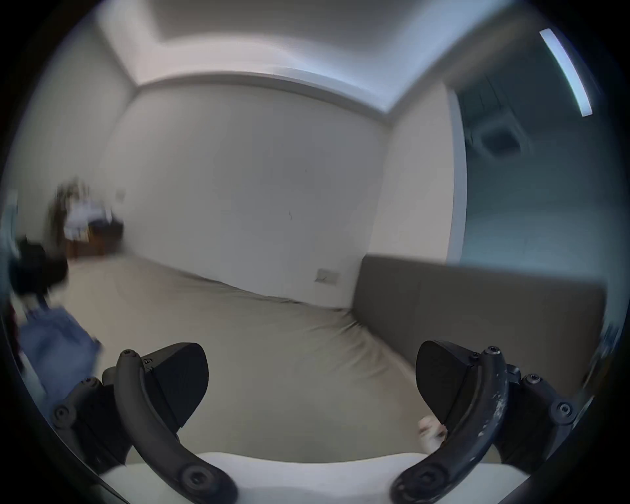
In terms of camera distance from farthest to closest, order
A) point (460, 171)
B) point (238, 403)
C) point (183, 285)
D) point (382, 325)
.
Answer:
point (183, 285) > point (382, 325) > point (460, 171) > point (238, 403)

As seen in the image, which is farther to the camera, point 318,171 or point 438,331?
point 318,171

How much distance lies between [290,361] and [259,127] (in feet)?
5.568

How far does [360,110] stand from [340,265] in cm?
151.4

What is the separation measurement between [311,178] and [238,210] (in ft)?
2.090

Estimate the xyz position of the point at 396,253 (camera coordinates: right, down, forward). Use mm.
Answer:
(506, 3, 1089)

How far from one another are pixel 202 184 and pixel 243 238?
59.0cm

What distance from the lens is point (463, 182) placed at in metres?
0.709

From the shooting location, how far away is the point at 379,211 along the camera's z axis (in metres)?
1.420

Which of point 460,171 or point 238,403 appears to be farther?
point 460,171

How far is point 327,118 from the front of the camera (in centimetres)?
141.5

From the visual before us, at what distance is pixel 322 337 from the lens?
2.842 ft

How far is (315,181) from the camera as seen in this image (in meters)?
1.421

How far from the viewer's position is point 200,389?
0.064 metres

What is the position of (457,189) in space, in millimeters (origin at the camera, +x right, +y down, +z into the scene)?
(694, -308, 701)

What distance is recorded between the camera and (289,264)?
1.416 meters

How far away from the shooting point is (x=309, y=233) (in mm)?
1428

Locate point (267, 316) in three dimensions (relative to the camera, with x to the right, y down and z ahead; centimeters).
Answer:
(-26.8, 35.8, 98.1)

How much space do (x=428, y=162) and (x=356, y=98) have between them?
3.424ft

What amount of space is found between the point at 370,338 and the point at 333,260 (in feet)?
2.271

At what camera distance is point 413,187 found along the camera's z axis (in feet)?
3.326

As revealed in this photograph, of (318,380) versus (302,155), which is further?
(302,155)

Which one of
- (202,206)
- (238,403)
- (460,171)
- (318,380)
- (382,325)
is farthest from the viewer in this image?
(202,206)
